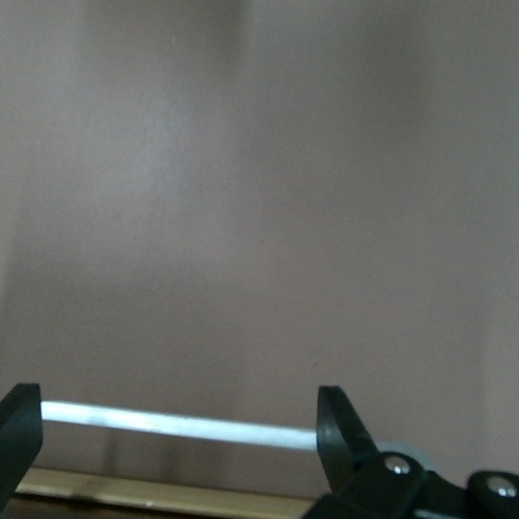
Measured at the fingertips, my distance to the handle bar seen at (181, 425) is 6.6 inches.
